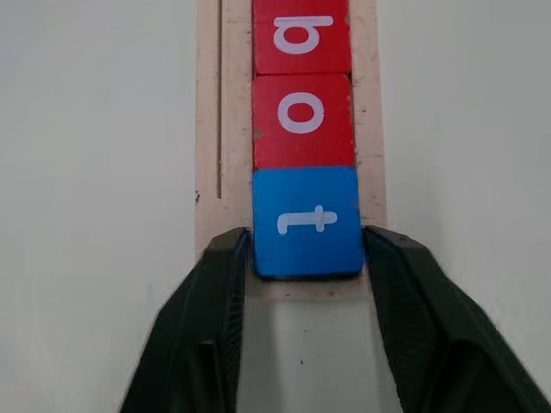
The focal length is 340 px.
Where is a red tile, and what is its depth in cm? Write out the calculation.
Pixel: (312, 135)
Endpoints: (253, 122), (350, 119)
Size in the image = sqrt((350 - 253)^2 + (122 - 119)^2) = 97 px
Physical size ≈ 3.0 cm
Depth = focal length * physical size / size in the image = 340 * 3.0 / 97 = 10.5 cm
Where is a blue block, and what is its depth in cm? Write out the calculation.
Pixel: (305, 206)
Endpoints: (306, 168), (310, 275)
Size in the image = sqrt((310 - 306)^2 + (275 - 168)^2) = 107 px
Physical size ≈ 3.1 cm
Depth = focal length * physical size / size in the image = 340 * 3.1 / 107 = 9.9 cm
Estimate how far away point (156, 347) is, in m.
0.06
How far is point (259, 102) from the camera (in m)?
0.10
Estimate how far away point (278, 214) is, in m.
0.10
